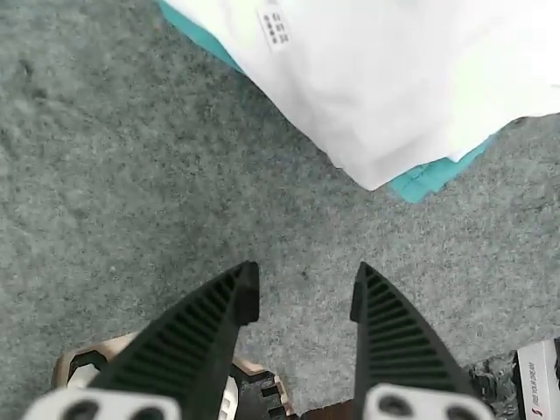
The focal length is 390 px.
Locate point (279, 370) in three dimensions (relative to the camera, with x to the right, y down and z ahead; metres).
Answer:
(-0.006, 0.105, 0.260)

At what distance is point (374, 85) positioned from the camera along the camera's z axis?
137 mm

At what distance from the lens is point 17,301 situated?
230mm

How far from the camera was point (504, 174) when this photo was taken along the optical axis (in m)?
0.24

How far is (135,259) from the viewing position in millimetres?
231

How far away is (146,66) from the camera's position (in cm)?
20.7

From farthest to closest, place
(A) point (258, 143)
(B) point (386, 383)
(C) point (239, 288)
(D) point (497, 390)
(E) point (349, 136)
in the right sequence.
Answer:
(D) point (497, 390)
(A) point (258, 143)
(E) point (349, 136)
(C) point (239, 288)
(B) point (386, 383)

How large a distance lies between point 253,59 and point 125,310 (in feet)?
0.57

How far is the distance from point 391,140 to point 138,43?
0.470 feet

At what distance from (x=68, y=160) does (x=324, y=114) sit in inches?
5.92

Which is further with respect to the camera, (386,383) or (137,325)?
(137,325)

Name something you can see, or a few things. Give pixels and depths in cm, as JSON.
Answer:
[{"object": "white shirt", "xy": [385, 79], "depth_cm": 13.7}]

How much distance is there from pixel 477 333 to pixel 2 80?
321 millimetres

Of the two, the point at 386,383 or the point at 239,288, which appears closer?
the point at 386,383

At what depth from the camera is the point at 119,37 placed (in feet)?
0.66

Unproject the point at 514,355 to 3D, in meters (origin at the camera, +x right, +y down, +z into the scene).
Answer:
(0.609, 0.393, 1.071)

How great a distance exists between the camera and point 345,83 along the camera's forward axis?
0.14 meters

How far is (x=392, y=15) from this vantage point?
0.446ft
